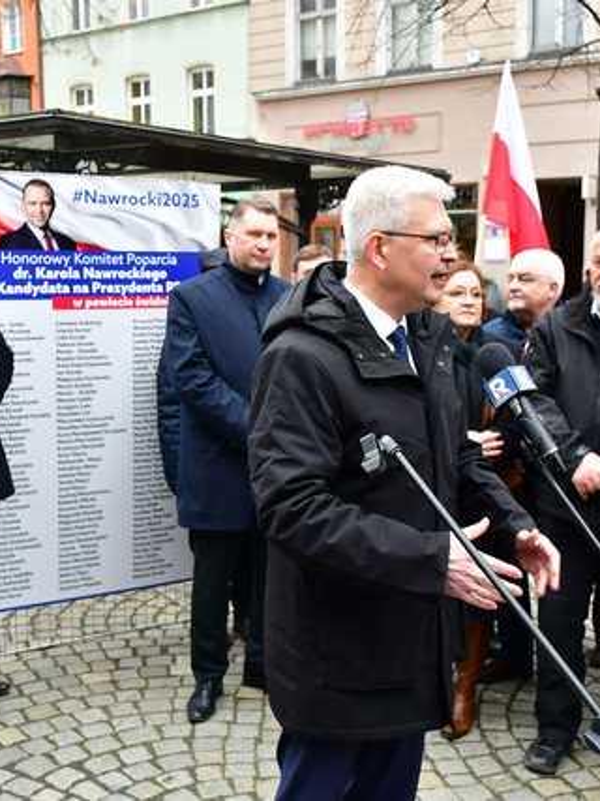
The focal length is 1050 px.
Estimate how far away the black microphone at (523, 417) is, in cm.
293.6
